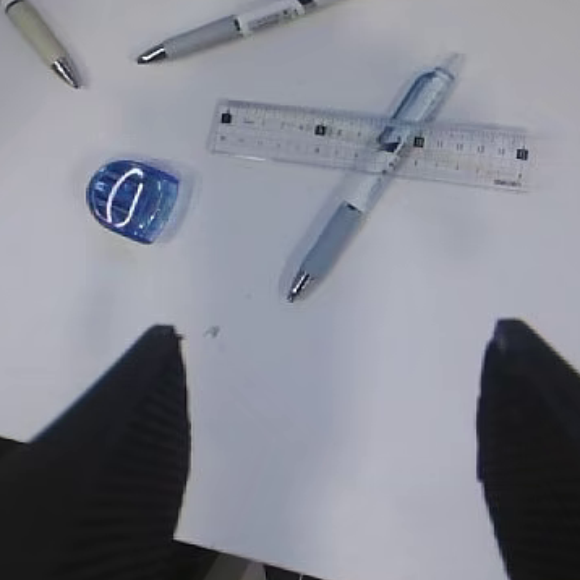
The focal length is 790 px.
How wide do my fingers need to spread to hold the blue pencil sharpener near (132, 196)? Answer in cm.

I'd say 4 centimetres.

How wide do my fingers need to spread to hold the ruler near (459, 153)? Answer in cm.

I'd say 3 centimetres.

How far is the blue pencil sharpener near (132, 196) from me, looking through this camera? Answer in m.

Close to 0.38 metres.

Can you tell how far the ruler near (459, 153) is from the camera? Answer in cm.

Roughly 39 centimetres.

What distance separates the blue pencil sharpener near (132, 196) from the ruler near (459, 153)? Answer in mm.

It comes to 161 millimetres.

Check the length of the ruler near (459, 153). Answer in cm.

It's 16 centimetres long.

